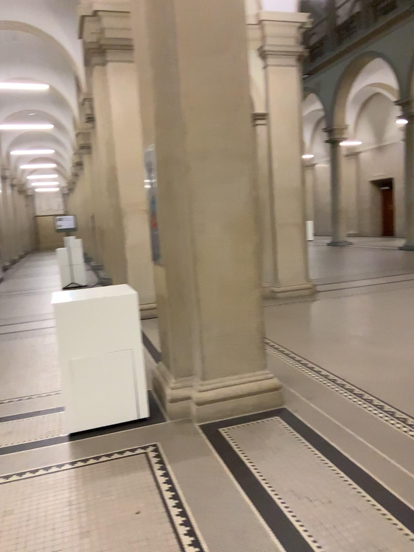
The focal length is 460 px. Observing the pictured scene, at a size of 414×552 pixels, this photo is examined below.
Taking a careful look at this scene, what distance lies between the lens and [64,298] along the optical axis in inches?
132

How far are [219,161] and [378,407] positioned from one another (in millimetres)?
2176

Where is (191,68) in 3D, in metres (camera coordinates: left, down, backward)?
(0.11, -1.47, -3.27)

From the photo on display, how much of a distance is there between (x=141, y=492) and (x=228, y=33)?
10.1 feet

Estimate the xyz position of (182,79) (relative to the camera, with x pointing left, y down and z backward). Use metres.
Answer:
(0.17, -1.39, -3.27)

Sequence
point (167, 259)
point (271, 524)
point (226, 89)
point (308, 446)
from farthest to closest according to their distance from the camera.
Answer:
point (167, 259) > point (226, 89) > point (308, 446) > point (271, 524)

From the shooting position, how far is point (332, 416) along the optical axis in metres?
3.39

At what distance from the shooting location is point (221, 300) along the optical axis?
3.51m

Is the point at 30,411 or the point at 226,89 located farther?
the point at 30,411

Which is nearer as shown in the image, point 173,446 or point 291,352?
point 173,446

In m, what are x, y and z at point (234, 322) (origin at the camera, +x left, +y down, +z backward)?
(-0.21, 0.36, -3.56)

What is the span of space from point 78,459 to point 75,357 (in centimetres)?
70

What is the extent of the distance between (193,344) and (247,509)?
1.40 meters

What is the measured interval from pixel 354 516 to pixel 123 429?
1763 millimetres

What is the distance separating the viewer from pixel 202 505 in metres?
2.44

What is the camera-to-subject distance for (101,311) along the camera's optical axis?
338 cm

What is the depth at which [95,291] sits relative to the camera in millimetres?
3495

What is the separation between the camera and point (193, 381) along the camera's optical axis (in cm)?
358

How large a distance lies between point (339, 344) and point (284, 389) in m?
1.29

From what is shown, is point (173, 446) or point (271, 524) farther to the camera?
point (173, 446)

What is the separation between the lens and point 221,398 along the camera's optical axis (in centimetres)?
354

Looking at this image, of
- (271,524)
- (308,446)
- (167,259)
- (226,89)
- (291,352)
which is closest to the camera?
(271,524)

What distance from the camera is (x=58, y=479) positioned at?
9.18 ft
